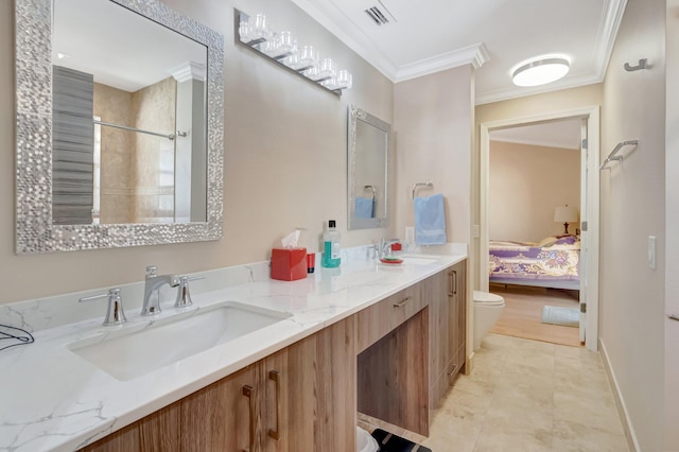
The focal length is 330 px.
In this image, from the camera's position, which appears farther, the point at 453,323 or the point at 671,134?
the point at 453,323

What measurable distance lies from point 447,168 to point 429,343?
133 centimetres

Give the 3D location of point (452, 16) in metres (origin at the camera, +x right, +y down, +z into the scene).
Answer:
(0.67, -1.24, 1.97)

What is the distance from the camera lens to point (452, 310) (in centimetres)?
212

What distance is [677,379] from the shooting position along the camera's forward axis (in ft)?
3.62

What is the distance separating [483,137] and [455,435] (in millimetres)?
2618

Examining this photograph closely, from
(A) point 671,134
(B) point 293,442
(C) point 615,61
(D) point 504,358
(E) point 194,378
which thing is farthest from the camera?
(D) point 504,358

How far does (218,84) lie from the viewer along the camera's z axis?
131 cm

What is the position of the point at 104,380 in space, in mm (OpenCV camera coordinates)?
(-428, 281, 606)

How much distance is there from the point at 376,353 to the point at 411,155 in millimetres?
1539

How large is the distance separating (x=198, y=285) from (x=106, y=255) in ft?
1.06

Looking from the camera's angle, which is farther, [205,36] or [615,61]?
[615,61]

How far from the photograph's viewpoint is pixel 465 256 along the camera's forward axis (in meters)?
2.38

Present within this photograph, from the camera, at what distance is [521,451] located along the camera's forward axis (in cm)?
160

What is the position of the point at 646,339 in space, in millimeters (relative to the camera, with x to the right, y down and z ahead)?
(1264, 465, 1370)

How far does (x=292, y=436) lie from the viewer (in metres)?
0.84

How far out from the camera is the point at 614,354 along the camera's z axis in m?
2.12

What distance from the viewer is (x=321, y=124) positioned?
6.27 ft

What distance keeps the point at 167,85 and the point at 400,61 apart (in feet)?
6.10

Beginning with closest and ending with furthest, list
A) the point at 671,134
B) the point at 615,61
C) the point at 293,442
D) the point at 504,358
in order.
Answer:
1. the point at 293,442
2. the point at 671,134
3. the point at 615,61
4. the point at 504,358

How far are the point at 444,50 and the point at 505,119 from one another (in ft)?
3.85

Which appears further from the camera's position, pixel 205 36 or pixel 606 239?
pixel 606 239

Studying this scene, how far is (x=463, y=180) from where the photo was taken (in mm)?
2418
